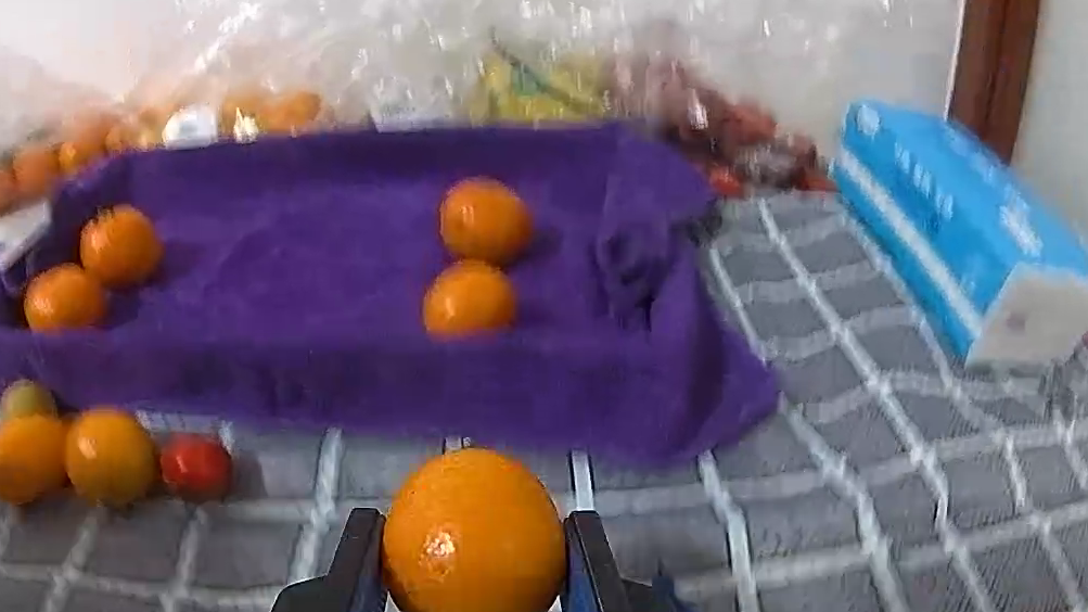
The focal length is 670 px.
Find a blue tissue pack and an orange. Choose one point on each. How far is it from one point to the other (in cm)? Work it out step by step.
Blue tissue pack: at (1000, 275), depth ≈ 20.8 cm
Orange: at (475, 563), depth ≈ 10.0 cm
Difference across the image ≈ 22.4 cm
Depth difference = 20.8 - 10.0 = 10.8 cm
Distance = sqrt(difference across the image^2 + depth difference^2) = sqrt(22.4^2 + 10.8^2) = 24.9 cm
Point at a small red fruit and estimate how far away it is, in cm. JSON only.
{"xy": [192, 461], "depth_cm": 20.6}
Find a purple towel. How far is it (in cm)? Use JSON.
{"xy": [277, 309], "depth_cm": 29.4}
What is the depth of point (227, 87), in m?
0.441
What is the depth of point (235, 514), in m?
0.209
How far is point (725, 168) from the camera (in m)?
0.364
